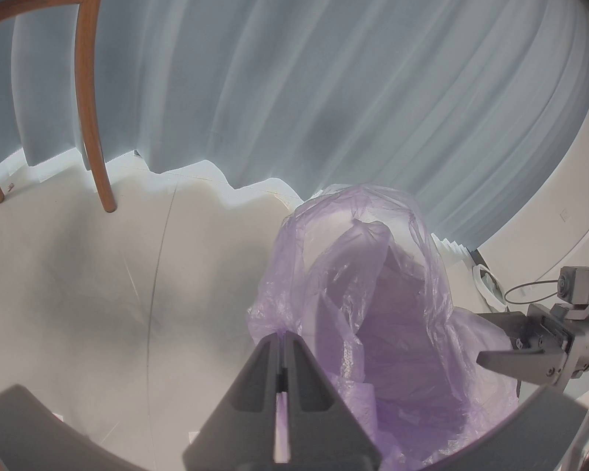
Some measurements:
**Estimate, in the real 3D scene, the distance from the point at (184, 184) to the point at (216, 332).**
0.368 meters.

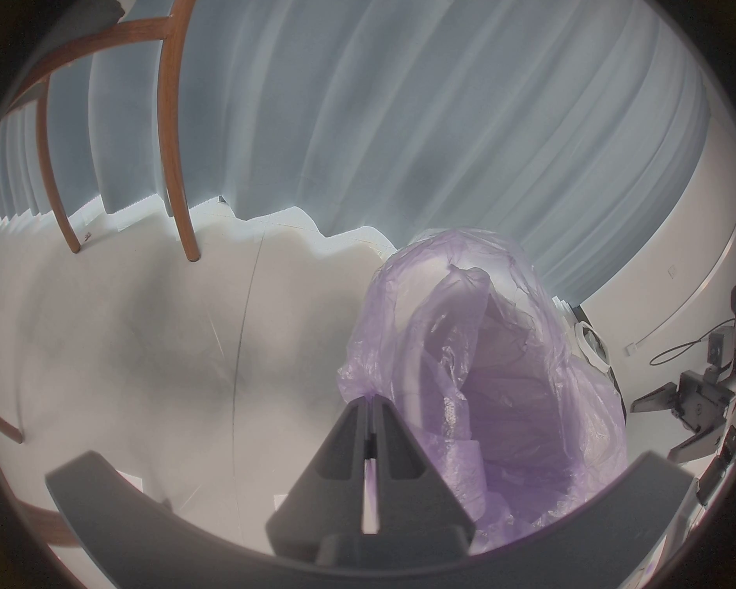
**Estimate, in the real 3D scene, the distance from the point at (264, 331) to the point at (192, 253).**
0.213 meters.

